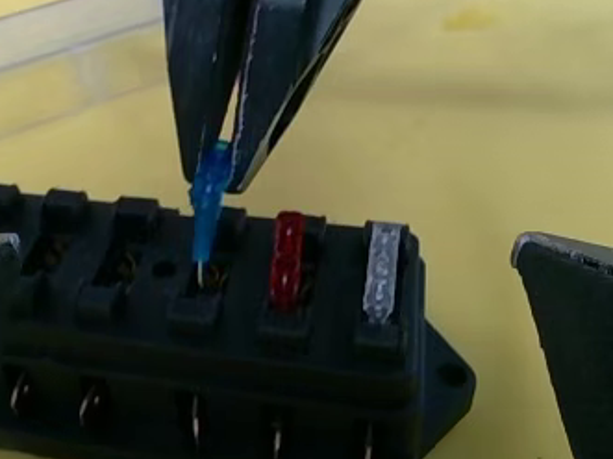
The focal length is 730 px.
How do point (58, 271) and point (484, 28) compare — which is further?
point (484, 28)

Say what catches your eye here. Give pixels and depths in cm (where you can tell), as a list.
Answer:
- red fuse (289, 252): 12.6 cm
- black fuse box (163, 406): 12.6 cm
- blue fuse (208, 211): 11.7 cm
- grey fuse (384, 267): 12.3 cm
- clear cover (43, 63)

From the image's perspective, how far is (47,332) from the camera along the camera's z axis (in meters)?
0.12

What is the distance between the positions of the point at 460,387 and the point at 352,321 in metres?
0.03

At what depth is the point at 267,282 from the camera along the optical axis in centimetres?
12.7

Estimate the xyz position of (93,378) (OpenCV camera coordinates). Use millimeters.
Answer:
(-37, 26, 123)

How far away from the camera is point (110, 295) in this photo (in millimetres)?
120

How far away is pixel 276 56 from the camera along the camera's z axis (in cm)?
10.4

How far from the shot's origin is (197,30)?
0.10 metres

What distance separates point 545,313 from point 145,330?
61 mm

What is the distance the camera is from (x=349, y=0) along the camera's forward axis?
10.8cm

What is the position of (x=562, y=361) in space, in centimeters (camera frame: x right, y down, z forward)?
(3.1, 1.6, 9.6)

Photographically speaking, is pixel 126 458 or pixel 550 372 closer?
pixel 550 372

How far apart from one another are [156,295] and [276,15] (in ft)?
0.17

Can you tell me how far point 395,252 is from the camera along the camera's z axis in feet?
0.41

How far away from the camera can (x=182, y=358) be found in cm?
11.8

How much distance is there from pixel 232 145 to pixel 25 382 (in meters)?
0.06

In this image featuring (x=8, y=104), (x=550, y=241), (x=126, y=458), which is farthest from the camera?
(x=8, y=104)
